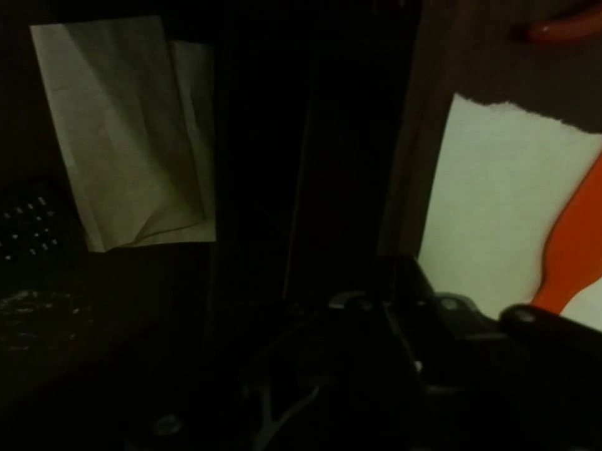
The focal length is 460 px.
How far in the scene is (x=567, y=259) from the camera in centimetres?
23.6

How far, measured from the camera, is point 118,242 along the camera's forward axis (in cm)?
37.7

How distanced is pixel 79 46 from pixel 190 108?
0.285 ft

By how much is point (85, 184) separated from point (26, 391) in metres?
0.19

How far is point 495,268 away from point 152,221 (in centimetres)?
27.5

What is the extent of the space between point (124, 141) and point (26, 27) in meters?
0.09

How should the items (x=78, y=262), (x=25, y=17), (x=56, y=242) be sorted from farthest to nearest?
(x=78, y=262), (x=56, y=242), (x=25, y=17)

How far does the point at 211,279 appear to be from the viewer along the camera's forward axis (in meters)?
0.43

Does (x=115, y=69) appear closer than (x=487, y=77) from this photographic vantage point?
No

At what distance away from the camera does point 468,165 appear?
185 mm

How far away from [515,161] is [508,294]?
0.234 feet

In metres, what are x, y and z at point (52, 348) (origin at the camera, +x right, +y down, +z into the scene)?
(-0.211, 0.105, 0.396)

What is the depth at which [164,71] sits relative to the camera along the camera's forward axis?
1.175 feet

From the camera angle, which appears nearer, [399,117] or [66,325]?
[399,117]

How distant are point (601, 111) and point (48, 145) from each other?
1.145 ft

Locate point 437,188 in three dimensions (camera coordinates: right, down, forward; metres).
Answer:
(0.055, -0.015, 0.184)

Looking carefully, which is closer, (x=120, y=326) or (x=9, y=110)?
(x=9, y=110)

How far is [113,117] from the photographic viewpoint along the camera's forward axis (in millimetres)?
352

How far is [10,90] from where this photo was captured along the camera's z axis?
1.058 ft

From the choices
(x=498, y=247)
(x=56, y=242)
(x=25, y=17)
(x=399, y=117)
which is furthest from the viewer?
(x=56, y=242)

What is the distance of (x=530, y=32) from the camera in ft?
0.55

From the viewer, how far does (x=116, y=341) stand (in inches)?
16.40

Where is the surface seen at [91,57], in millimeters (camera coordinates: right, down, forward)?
(-150, -120, 335)
